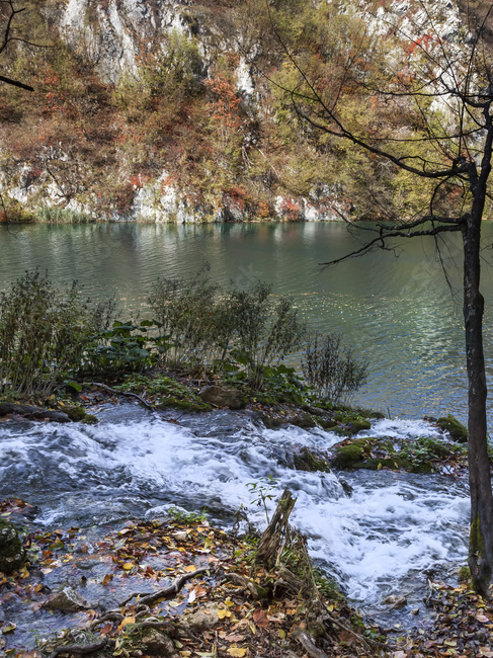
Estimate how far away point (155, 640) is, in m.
2.777
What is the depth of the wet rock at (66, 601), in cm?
317.2
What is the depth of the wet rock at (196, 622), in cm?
304.5
